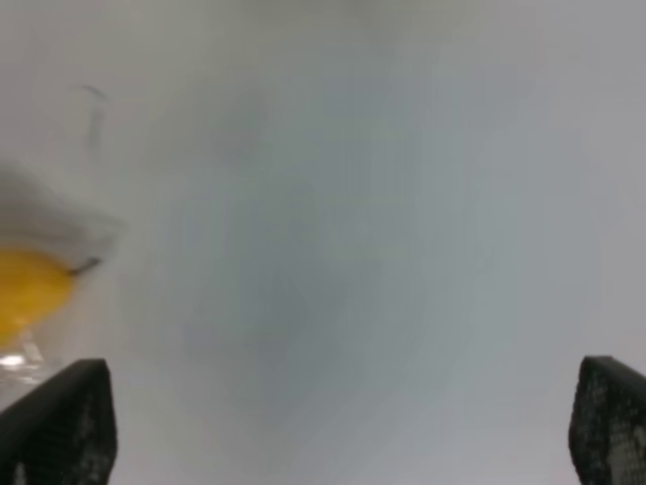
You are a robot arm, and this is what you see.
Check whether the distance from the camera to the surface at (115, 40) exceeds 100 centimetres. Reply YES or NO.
NO
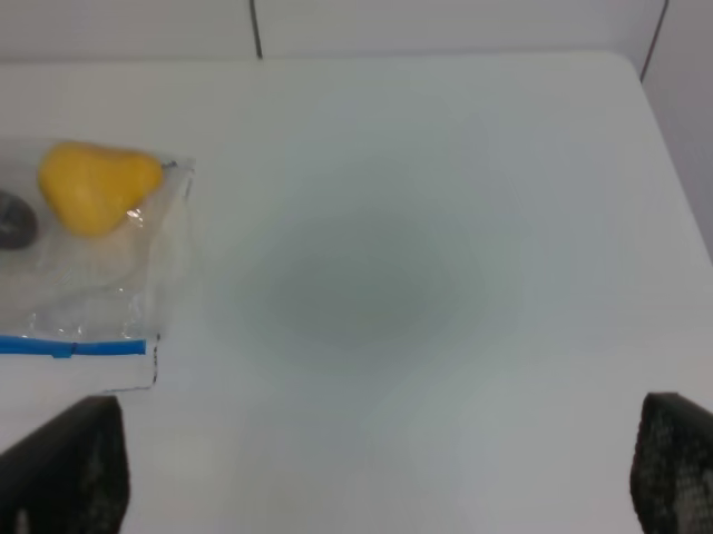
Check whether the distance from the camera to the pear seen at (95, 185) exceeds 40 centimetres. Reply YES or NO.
YES
